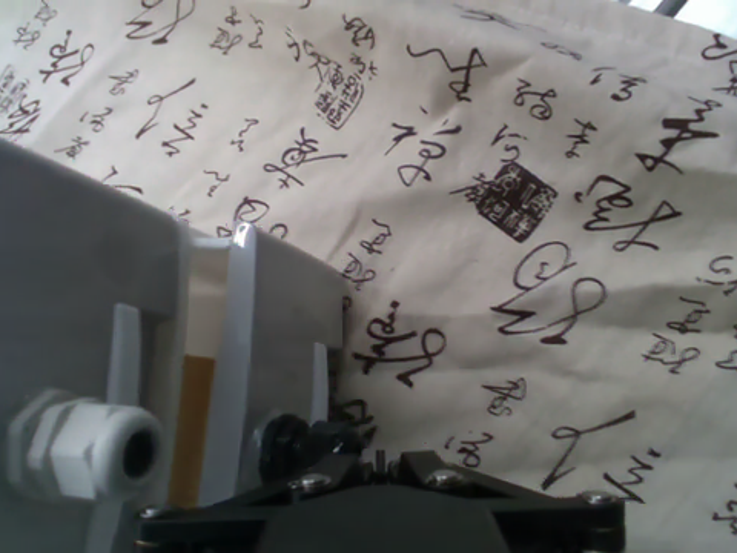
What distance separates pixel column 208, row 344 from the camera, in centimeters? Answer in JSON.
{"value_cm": 28.1}
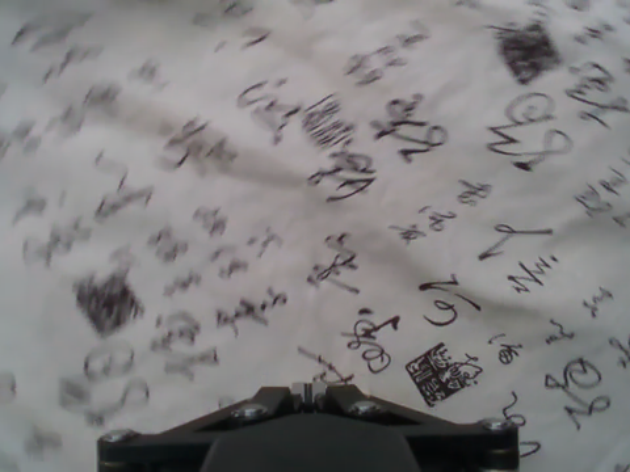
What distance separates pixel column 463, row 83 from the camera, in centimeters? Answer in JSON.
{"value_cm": 36.9}
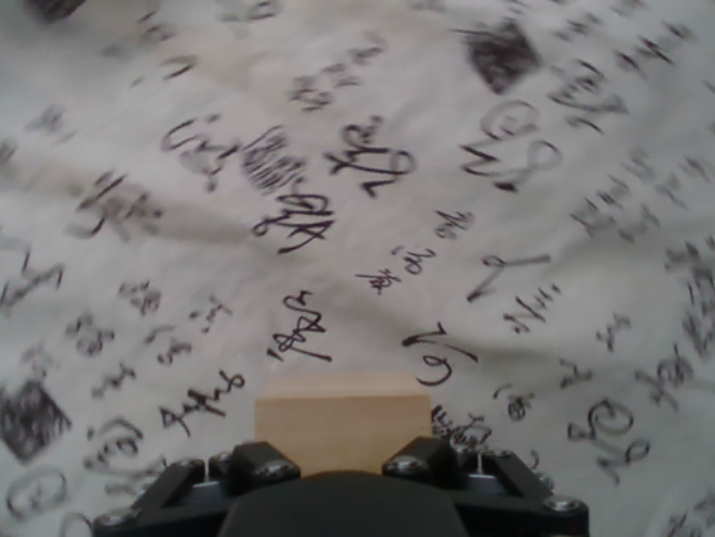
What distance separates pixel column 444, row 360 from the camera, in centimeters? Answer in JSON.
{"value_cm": 35.2}
